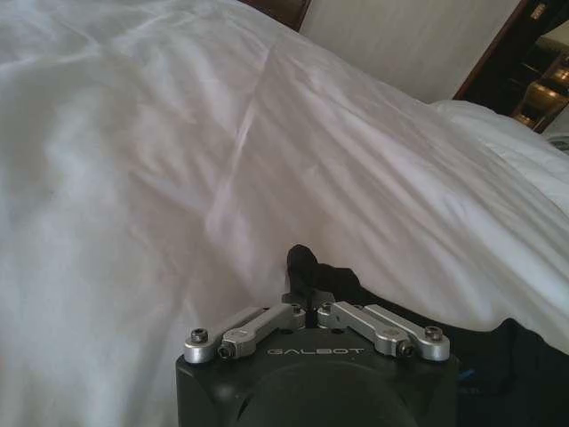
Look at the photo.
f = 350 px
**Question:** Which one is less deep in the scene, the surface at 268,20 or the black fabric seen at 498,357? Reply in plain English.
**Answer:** The black fabric seen at 498,357 is closer to the camera.

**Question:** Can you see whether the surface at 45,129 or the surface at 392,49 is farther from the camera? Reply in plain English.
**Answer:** The surface at 392,49 is further away.

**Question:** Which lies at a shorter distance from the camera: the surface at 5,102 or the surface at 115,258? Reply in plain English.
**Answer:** The surface at 115,258 is closer to the camera.

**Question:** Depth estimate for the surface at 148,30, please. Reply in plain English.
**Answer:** 55.4 cm from the camera.

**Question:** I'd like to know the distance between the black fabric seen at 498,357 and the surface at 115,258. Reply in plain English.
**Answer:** Somewhere around 29.1 cm.

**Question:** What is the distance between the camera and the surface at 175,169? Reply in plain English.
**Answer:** Depth: 28.0 cm.

